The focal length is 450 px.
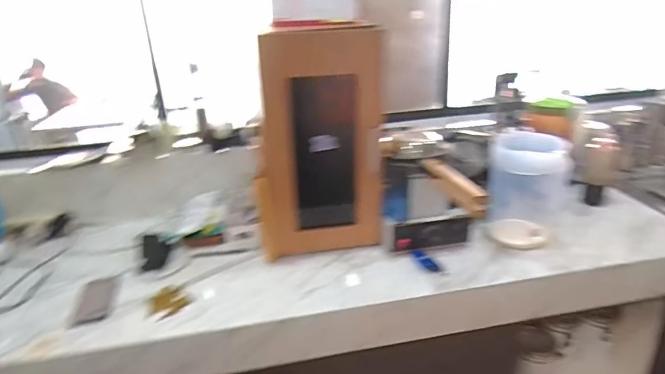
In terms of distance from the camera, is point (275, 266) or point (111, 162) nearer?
point (275, 266)

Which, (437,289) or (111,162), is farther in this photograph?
(111,162)

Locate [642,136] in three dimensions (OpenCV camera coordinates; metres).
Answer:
(1.003, -0.164, 1.449)

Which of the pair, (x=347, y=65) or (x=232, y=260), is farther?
(x=232, y=260)

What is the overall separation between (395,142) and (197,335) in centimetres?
65.7

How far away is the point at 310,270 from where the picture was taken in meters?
1.053

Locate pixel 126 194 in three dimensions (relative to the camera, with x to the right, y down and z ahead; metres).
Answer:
(-0.588, 0.021, 1.279)

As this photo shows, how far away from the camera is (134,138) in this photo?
4.310 ft

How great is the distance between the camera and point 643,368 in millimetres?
1279

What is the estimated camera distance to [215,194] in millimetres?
1317

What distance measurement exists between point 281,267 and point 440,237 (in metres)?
0.394

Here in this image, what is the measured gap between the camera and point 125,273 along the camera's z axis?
3.568 feet

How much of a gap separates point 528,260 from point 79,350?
0.990 metres

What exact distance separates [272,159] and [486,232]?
579mm

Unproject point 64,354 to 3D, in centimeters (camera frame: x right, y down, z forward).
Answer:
(-52.0, 32.4, 86.9)

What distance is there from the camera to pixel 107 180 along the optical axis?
50.42 inches

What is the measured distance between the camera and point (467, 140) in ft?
4.064

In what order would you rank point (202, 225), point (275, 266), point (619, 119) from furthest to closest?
point (619, 119) > point (202, 225) > point (275, 266)

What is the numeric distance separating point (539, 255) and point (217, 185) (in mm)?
889

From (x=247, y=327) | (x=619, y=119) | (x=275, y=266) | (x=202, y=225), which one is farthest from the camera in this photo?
(x=619, y=119)

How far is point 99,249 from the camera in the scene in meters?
1.215

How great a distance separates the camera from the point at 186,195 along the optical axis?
1.312 m

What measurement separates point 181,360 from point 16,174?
68.6 centimetres
